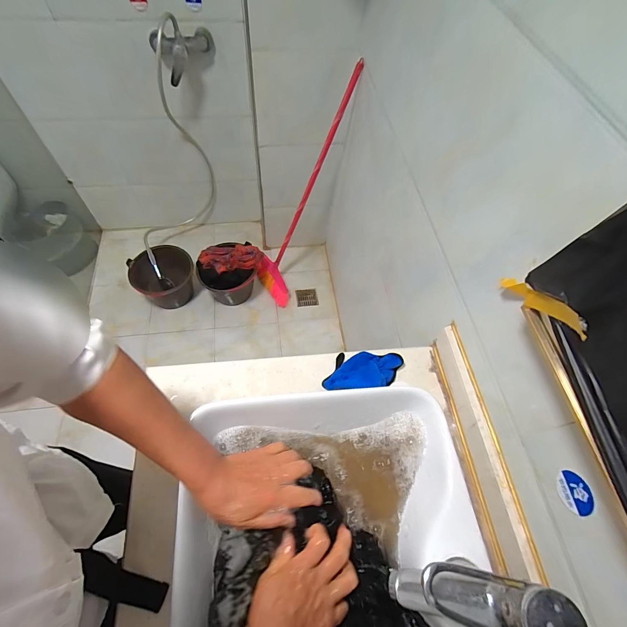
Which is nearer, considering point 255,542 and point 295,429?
point 255,542

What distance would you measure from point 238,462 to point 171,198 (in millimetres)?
1613

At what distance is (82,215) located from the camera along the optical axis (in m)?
1.590

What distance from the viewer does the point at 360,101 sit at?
113.0 centimetres

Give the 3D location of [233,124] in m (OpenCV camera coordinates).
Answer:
(-0.362, -0.830, 1.462)

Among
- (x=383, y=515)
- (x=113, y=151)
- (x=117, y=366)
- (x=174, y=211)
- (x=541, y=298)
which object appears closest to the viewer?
(x=117, y=366)

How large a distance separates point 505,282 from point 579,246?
0.465 ft

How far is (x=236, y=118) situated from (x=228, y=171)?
248 mm

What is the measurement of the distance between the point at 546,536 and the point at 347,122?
1.282m

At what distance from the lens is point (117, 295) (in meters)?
1.472

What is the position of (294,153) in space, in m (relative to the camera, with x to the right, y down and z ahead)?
(-0.085, -0.658, 1.376)

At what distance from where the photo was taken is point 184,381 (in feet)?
1.904

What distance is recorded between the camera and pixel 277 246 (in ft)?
5.608

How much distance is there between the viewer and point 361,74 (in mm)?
1071

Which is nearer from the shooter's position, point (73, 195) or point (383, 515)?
point (383, 515)

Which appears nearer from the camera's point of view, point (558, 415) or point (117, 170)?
point (558, 415)

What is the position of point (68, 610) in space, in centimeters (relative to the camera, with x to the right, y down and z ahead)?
(-16.6, 20.1, 19.7)

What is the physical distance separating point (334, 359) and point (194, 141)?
1335 millimetres

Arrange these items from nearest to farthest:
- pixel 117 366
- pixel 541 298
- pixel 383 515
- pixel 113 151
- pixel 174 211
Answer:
pixel 117 366
pixel 541 298
pixel 383 515
pixel 113 151
pixel 174 211

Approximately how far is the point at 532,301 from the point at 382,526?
1.172 feet

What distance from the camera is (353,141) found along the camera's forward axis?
121.2 centimetres

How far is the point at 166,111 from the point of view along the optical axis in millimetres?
1352

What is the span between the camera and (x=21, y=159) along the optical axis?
4.303 feet
